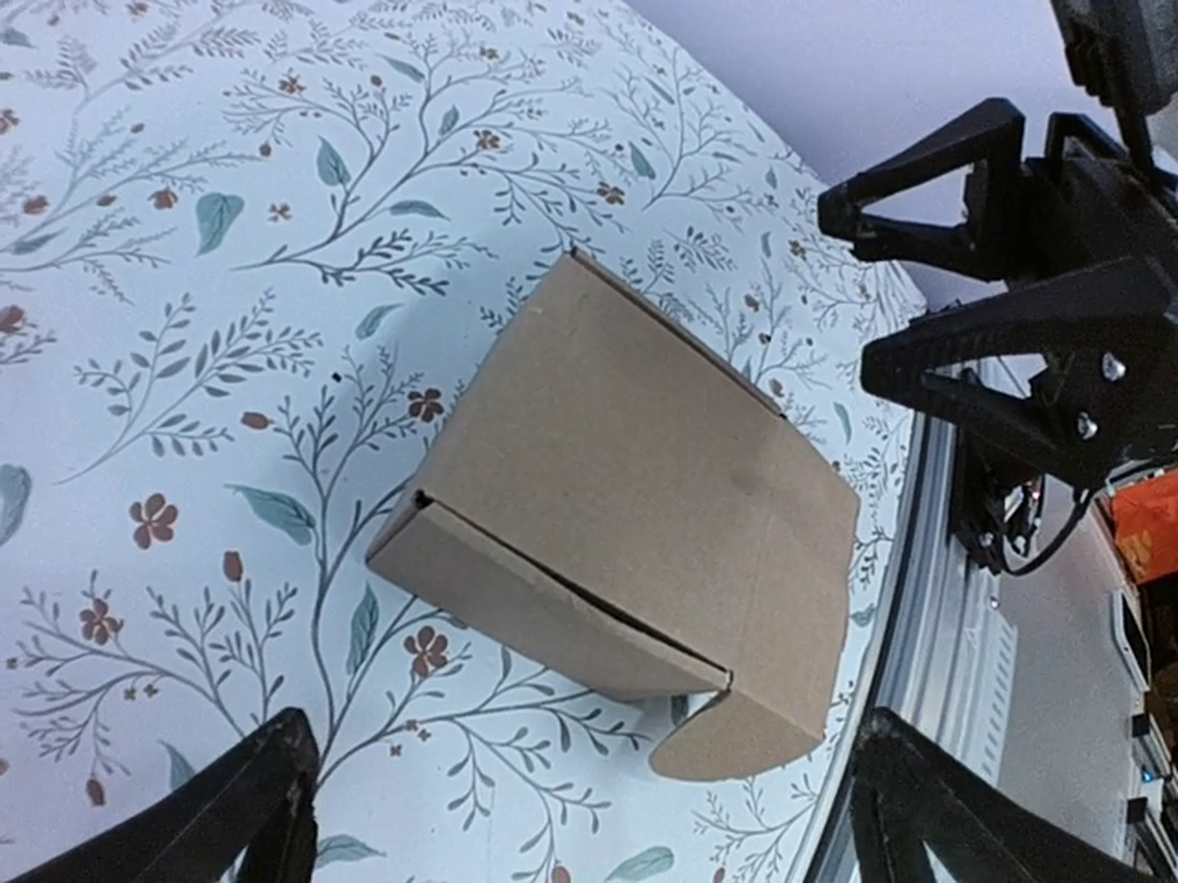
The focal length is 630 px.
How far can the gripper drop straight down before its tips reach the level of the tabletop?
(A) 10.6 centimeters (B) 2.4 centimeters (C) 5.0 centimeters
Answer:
(A) 10.6 centimeters
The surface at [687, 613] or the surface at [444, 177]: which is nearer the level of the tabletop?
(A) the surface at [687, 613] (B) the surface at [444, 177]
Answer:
(B) the surface at [444, 177]
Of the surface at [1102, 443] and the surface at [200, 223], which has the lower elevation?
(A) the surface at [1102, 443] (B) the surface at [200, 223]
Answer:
(B) the surface at [200, 223]
